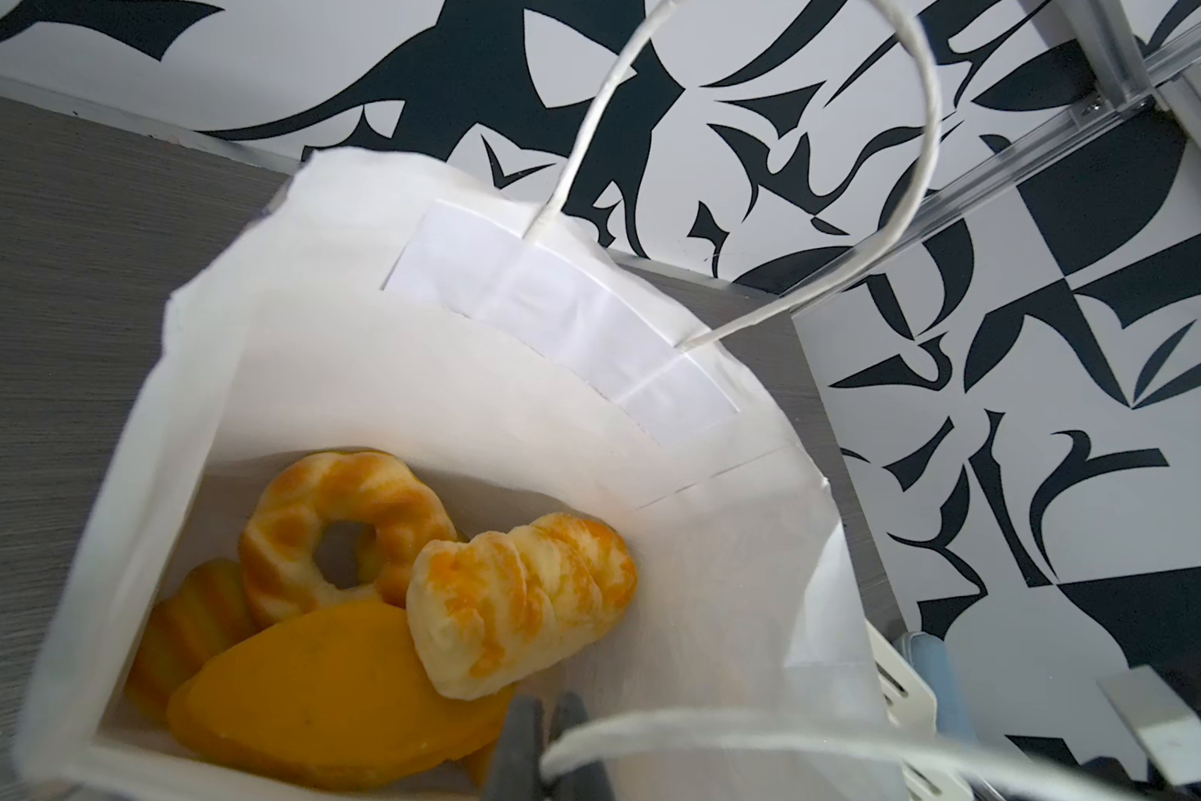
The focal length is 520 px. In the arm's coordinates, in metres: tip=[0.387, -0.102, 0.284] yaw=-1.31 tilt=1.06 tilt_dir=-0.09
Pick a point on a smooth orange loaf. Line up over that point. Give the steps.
Smooth orange loaf: at (324, 693)
Spot straight below the gripper: (337, 733)
Gap right in the image: about -0.006 m
Gap up in the image: about 0.013 m
Image right, in the arm's axes = (cos(yaw), sin(yaw)) = (cos(-1.31), sin(-1.31)) = (0.258, -0.966)
Image up, in the arm's axes = (-sin(yaw), cos(yaw)) = (0.966, 0.258)
Move = gap right * image right + gap up * image up = -0.006 * (0.258, -0.966) + 0.013 * (0.966, 0.258) = (0.011, 0.009) m
Target = tip + move = (0.387, -0.102) + (0.011, 0.009) = (0.398, -0.093) m
Length of the move = sqrt(0.011^2 + 0.009^2) = 0.014 m
Lined up before the move (within 0.02 m)? 0.014 < 0.02, so yes
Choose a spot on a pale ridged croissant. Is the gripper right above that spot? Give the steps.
Pale ridged croissant: at (519, 610)
Spot straight below the gripper: (337, 733)
Gap right in the image: about 0.055 m
Gap up in the image: about 0.041 m
Image right, in the arm's axes = (cos(yaw), sin(yaw)) = (cos(-1.31), sin(-1.31)) = (0.258, -0.966)
Image up, in the arm's axes = (-sin(yaw), cos(yaw)) = (0.966, 0.258)
Move = gap right * image right + gap up * image up = 0.055 * (0.258, -0.966) + 0.041 * (0.966, 0.258) = (0.054, -0.043) m
Target = tip + move = (0.387, -0.102) + (0.054, -0.043) = (0.441, -0.145) m
Length of the move = sqrt(0.054^2 + (-0.043)^2) = 0.069 m
Lined up (within 0.02 m)? 0.069 >= 0.02, so no
